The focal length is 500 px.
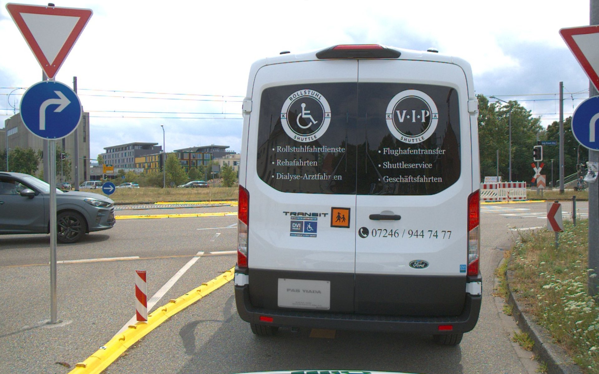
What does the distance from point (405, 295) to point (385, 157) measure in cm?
100

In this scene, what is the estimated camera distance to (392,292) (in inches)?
146

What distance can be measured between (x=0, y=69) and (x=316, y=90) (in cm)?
339

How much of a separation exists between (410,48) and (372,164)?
0.91 m

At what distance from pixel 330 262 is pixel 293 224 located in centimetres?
40

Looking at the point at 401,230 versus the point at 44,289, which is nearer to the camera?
the point at 401,230

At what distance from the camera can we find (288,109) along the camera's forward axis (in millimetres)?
3970

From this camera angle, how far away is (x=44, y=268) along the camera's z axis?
8.48 meters

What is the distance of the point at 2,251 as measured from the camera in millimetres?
10492

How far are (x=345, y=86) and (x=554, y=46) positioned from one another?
329cm

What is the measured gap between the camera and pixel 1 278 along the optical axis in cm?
774

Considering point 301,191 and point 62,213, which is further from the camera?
point 62,213

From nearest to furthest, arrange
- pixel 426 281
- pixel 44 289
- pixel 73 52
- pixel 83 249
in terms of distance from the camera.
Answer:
1. pixel 426 281
2. pixel 73 52
3. pixel 44 289
4. pixel 83 249

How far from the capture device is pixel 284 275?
3.90 meters

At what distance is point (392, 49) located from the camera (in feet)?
12.6

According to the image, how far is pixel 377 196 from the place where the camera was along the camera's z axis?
3.85 m

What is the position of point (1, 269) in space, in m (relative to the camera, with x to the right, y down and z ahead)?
(-5.11, 1.37, 8.50)

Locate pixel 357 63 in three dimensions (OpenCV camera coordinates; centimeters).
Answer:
(41, -89, 390)

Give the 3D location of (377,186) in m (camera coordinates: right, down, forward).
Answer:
(0.56, 0.02, 3.85)

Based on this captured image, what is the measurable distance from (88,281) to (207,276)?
5.67 ft

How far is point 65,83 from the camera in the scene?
5595mm

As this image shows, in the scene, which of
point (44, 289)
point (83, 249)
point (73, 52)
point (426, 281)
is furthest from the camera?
point (83, 249)
